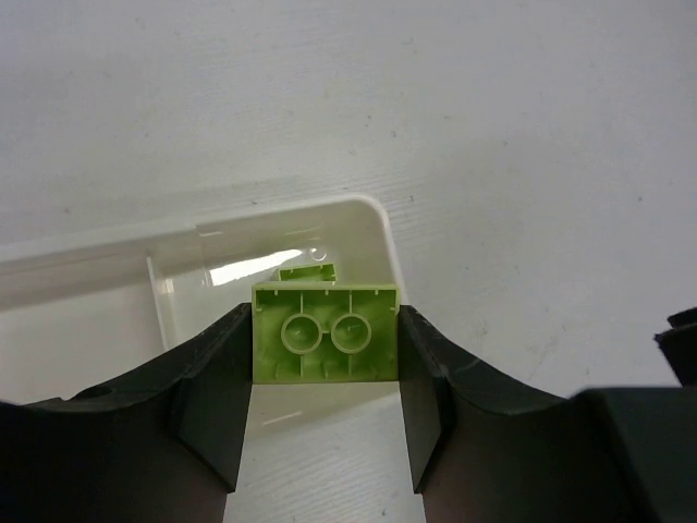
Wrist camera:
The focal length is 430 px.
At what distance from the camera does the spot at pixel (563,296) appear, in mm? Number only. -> 297
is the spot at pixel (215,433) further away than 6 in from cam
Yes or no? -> No
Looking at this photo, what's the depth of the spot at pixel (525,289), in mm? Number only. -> 289
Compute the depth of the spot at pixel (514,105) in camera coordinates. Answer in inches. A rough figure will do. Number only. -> 12
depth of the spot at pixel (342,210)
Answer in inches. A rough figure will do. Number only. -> 8
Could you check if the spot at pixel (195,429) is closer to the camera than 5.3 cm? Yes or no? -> No
